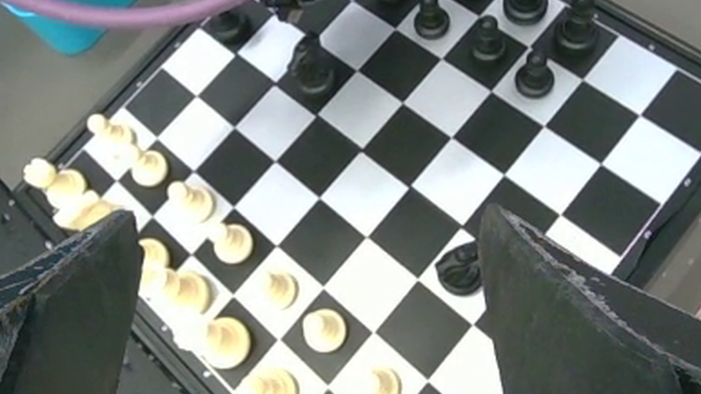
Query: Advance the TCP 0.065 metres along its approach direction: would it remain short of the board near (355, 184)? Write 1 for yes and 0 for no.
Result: 1
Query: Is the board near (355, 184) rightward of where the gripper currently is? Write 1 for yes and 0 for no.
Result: 1
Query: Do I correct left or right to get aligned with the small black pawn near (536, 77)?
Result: right
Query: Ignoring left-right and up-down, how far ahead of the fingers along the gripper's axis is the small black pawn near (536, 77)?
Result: 185 millimetres
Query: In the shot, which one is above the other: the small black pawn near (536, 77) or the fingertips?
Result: the small black pawn near (536, 77)
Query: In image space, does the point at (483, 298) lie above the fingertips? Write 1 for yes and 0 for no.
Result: 0
